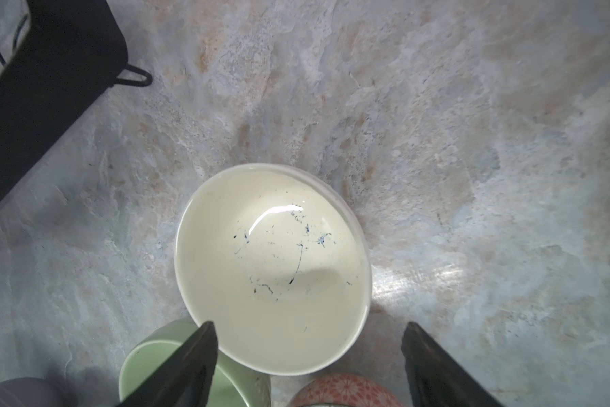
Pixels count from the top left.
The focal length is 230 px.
From the end effector fingertips to the cream bowl seen at (x=272, y=269) it is 3 in.
